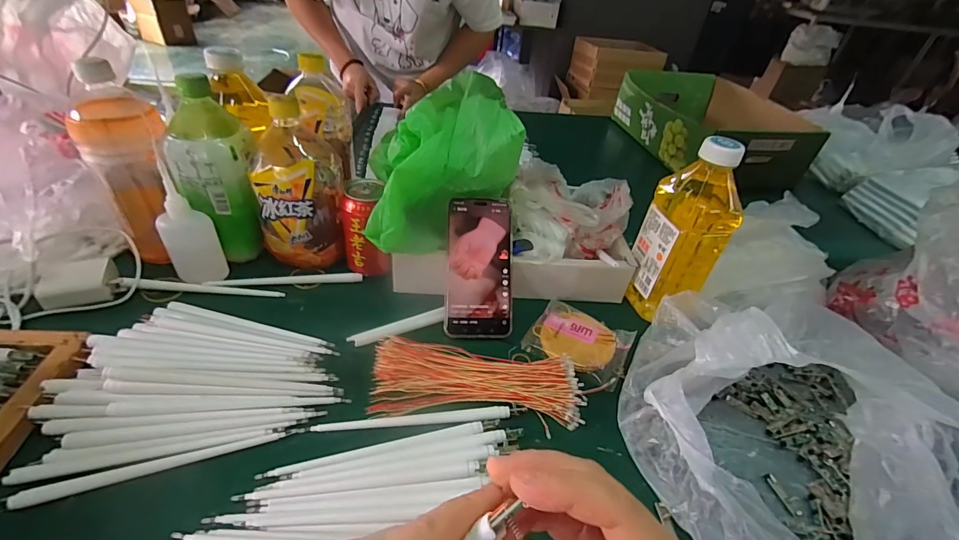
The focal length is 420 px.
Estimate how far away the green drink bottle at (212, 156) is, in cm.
48.7
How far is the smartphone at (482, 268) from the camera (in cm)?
48.2
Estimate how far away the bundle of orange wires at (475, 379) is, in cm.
42.2
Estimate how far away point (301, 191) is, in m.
0.459
